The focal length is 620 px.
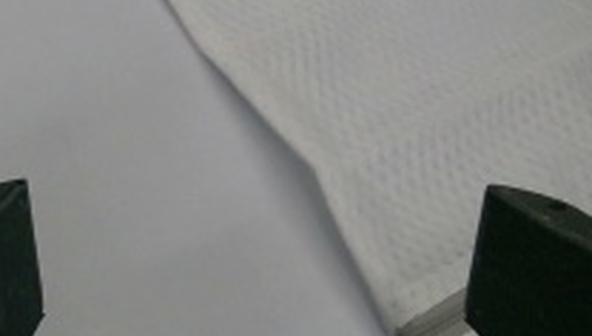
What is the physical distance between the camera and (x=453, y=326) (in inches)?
8.11

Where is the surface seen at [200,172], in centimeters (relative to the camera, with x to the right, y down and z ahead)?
(-3.5, 0.2, 22.0)

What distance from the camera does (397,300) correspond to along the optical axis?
0.206 metres

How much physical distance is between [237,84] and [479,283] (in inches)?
6.19

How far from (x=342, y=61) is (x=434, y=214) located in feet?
0.257

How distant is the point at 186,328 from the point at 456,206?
0.373 ft

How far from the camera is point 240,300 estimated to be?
0.196 metres

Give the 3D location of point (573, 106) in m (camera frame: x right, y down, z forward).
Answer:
(0.119, -0.025, 0.290)

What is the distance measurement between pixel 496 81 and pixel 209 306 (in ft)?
0.552

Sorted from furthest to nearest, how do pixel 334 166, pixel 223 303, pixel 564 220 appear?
pixel 334 166 → pixel 223 303 → pixel 564 220

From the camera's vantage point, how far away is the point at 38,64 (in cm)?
22.6

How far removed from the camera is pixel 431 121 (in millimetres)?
262

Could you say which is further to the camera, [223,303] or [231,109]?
[231,109]

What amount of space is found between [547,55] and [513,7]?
1.32 inches

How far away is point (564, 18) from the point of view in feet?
1.078

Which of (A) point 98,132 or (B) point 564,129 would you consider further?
(B) point 564,129

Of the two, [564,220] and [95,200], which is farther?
[95,200]

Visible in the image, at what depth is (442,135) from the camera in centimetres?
26.0

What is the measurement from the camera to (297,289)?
0.204 meters

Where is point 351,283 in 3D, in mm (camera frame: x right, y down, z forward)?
(18, 40, 212)

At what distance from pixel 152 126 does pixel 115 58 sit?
3.5cm

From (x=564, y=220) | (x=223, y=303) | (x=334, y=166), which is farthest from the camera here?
(x=334, y=166)

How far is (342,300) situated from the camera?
0.207m
